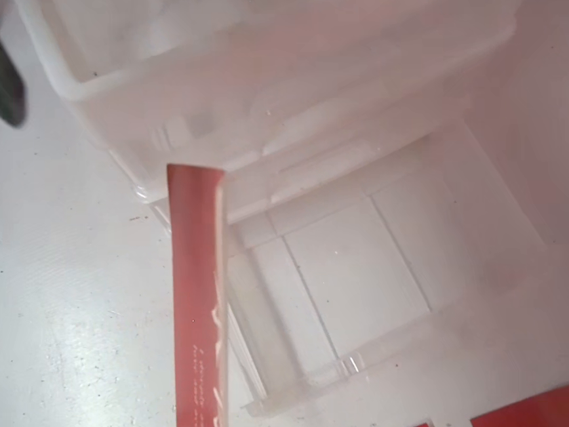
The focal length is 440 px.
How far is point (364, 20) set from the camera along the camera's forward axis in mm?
215

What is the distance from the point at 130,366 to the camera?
1.153 feet

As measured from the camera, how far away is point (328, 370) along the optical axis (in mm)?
348

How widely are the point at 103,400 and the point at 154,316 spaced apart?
7.9 cm

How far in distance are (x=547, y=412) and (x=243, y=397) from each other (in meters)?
0.23

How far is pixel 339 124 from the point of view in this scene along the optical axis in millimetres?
287

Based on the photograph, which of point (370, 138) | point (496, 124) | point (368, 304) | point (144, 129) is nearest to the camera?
point (144, 129)

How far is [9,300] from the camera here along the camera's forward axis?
0.38 metres

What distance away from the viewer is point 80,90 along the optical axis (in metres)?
0.17

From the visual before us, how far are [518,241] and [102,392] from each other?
1.191 feet

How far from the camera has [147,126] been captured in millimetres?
208

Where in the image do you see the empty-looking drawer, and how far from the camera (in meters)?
(339, 284), 0.373 meters

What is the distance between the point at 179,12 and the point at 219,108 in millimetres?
45

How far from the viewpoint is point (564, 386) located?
0.34 m

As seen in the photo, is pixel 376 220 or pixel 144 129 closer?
pixel 144 129

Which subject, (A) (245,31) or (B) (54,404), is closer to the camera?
(A) (245,31)

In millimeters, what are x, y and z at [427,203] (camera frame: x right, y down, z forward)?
(118, -5, 396)

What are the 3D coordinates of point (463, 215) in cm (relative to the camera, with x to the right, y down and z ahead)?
(14.6, 0.5, 39.1)
